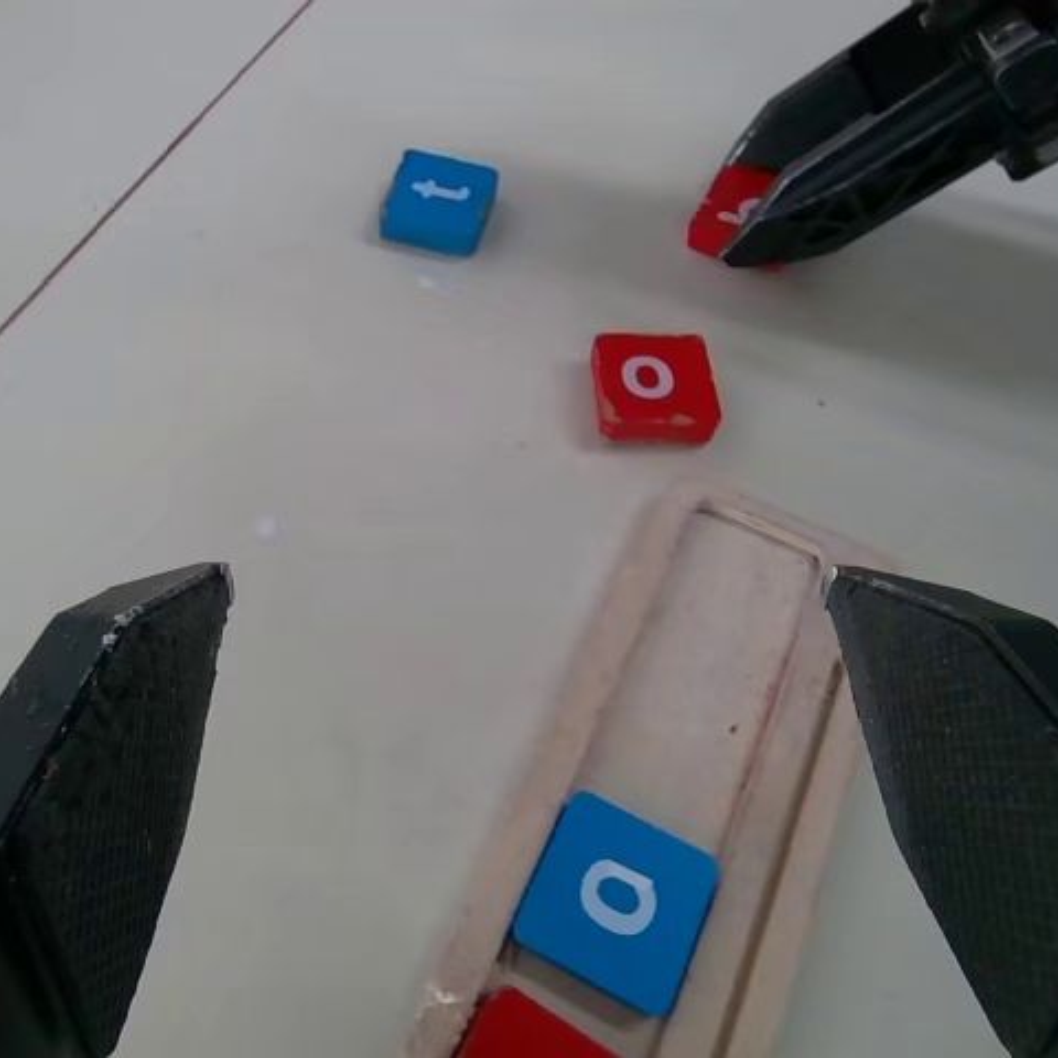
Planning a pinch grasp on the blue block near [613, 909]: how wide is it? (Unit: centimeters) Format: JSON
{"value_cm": 3.1}
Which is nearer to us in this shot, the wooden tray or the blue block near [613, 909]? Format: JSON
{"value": "blue block"}
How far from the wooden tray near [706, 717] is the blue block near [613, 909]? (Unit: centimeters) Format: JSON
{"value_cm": 4.7}
